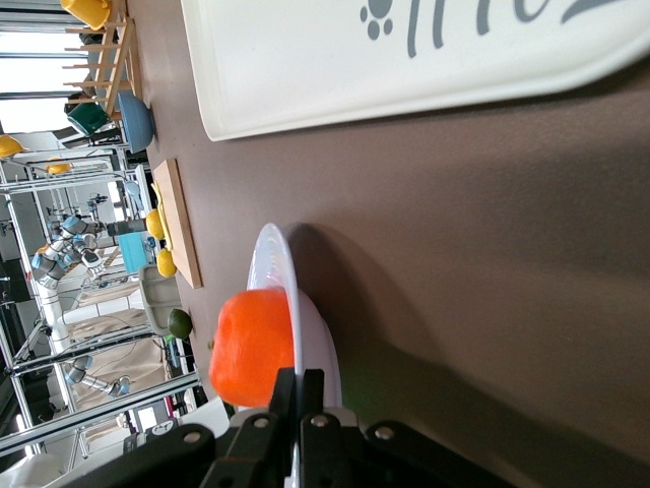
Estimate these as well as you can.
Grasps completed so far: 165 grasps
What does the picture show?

A sideways view of a brownish table where a black gripper is at the rim of a pale dish with a rounded orange item, near a white tray with a paw print, with robot arms and metal frames in the background.

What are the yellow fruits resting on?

A wooden board

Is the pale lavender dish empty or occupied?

Occupied

Measure the straight-line distance from pixel column 604, row 320 to the round lavender-white plate near column 273, row 270. [millimetres]

162 mm.

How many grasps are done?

165 grasps have been completed so far.

Tell me if pixel column 223, row 266 is nearer to the camera than 300 mm. Reply YES or NO.

NO.

Tell me the distance between the camera and the round lavender-white plate near column 273, row 270. [millimetres]

223 mm.

Given pixel column 521, row 322 and pixel column 291, row 178, return the one farther from the camera.

Pixel column 291, row 178.

